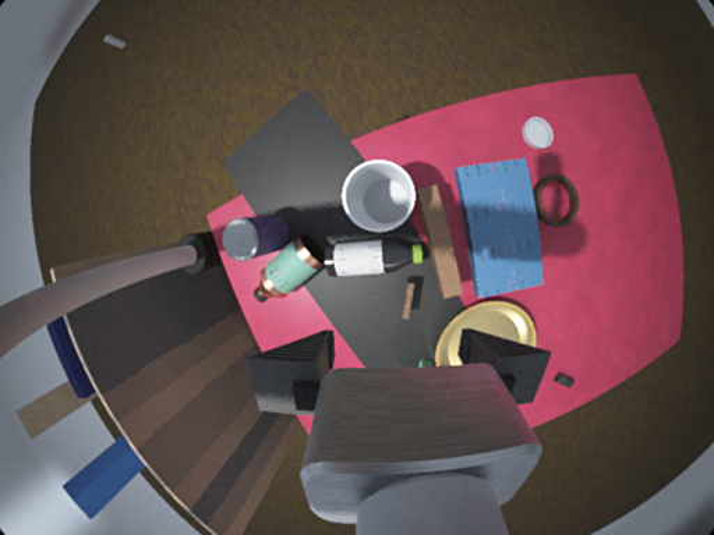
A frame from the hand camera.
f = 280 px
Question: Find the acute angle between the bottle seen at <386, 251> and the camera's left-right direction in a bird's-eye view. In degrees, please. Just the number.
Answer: 6

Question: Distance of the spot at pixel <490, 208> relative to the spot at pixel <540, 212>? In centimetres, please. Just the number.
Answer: 10.1

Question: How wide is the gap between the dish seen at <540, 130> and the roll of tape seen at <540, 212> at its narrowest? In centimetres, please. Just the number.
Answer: 5.0

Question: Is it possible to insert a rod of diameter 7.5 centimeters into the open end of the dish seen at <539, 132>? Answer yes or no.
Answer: No.

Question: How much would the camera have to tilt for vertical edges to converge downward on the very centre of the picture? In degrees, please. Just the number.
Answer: 14

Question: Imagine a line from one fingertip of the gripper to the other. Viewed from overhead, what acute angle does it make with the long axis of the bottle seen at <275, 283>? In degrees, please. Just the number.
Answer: 39

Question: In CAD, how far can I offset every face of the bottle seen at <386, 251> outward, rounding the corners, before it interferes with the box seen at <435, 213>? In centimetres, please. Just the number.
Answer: 1.4

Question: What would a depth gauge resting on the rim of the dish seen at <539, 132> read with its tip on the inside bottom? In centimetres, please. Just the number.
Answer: 1.4

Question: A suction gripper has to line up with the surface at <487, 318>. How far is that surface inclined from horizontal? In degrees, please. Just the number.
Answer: 1

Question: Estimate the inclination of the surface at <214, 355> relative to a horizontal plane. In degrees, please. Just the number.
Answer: 90

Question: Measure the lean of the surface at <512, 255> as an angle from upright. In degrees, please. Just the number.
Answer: 90

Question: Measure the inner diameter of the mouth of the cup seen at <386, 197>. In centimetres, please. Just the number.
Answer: 8.1

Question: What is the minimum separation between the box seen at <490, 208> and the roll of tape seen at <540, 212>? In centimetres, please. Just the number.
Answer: 1.3

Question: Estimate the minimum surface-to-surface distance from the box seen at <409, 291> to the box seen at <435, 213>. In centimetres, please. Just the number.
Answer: 3.9

